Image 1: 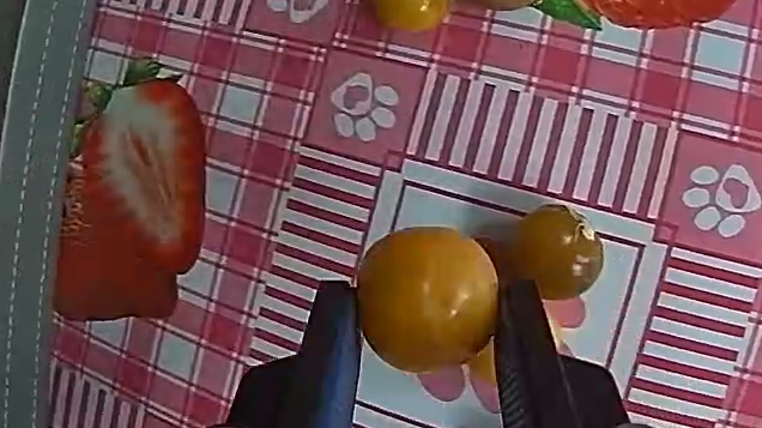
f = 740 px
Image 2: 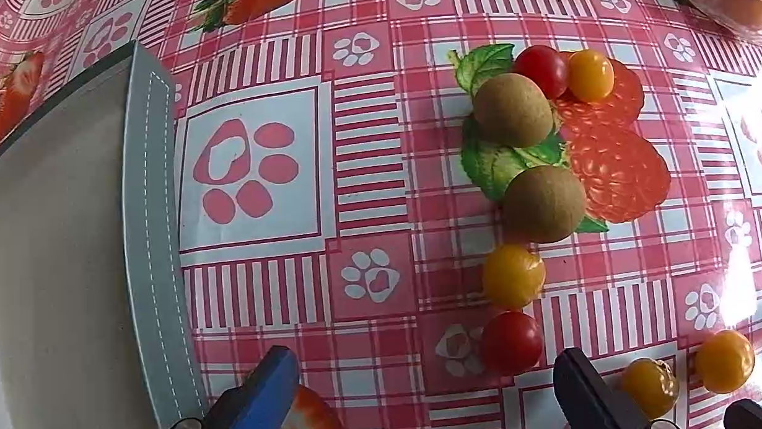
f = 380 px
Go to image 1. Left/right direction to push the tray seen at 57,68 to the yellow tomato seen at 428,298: right.
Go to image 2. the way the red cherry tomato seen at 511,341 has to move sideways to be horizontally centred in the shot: left.
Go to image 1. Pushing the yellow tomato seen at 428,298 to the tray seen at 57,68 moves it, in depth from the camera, farther
